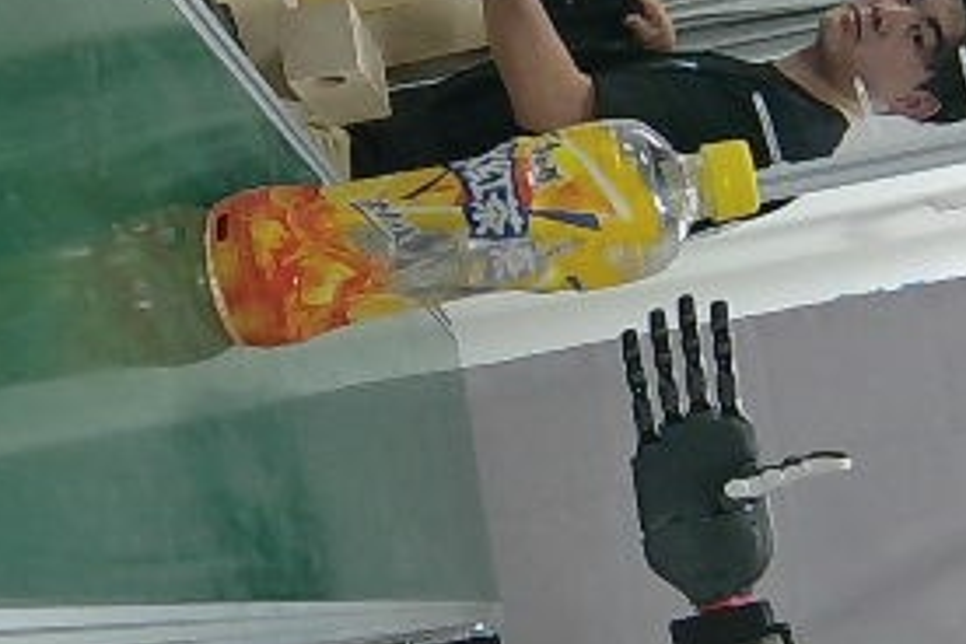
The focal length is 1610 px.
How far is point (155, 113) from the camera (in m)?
0.61
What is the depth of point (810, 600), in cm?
175.1
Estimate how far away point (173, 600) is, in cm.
52.4
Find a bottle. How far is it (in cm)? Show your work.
Pixel: (593, 204)
Endpoints: (469, 158), (492, 289)
Span in pixels = √((492 - 469)² + (289 - 158)²) = 133 px
Real span ≈ 6.0 cm
Depth = focal length × real span / span in pixels = 1610 × 6.0 / 133 = 72.6 cm
